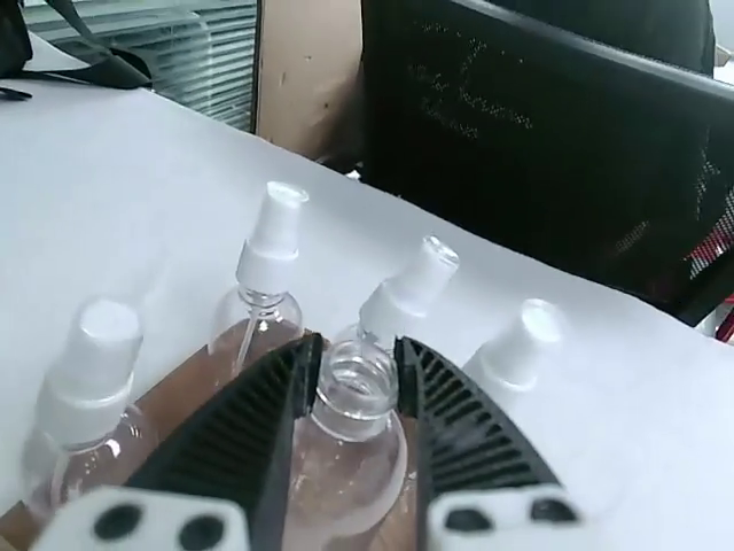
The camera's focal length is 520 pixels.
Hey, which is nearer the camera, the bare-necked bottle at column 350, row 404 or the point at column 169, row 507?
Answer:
the point at column 169, row 507
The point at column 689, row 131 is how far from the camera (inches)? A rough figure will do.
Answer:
approx. 18 in
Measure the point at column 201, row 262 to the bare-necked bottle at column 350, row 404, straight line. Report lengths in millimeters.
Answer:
approx. 288 mm
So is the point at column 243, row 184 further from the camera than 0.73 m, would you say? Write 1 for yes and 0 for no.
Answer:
0
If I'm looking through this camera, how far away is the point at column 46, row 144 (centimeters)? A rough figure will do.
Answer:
approx. 46 cm
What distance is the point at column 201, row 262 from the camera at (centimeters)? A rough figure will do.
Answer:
approx. 39 cm
